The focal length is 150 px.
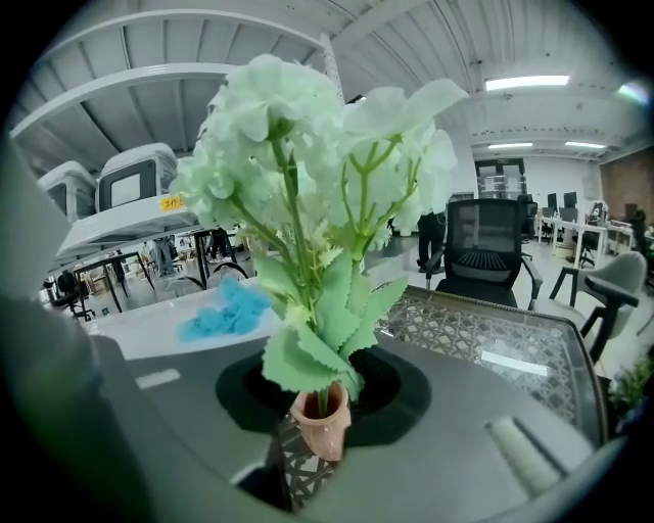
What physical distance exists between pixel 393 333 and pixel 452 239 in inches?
35.17

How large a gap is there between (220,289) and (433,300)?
75.7 centimetres

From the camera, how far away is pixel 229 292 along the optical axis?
0.516 m

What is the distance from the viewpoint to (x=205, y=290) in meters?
0.728

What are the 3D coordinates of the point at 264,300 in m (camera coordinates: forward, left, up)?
(0.521, 0.229, -0.162)

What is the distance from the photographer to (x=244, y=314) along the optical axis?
0.418 m

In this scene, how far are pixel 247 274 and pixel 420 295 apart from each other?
1.097 meters

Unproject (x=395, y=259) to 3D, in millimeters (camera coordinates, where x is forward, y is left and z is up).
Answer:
(2023, -933, -56)

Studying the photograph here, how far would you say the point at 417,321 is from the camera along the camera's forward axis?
0.350 m

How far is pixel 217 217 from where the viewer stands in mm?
70

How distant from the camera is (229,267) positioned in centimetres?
93.3

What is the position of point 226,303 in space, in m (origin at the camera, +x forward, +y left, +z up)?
(0.473, 0.356, -0.169)

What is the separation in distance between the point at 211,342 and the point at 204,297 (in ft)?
1.292

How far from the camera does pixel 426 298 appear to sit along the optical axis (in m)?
0.429

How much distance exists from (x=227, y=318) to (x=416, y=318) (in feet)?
1.757

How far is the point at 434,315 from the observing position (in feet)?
1.159

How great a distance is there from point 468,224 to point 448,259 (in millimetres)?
271

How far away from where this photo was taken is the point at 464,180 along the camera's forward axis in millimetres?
2695
